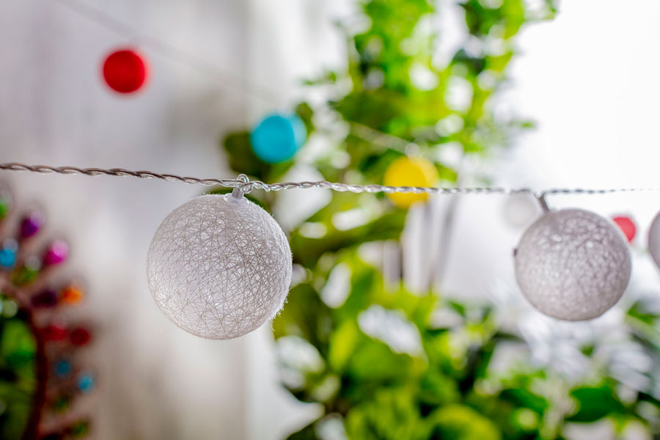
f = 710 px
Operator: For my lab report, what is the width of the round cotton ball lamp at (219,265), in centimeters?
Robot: 6.0cm
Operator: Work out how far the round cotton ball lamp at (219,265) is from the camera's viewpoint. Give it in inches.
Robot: 11.7in
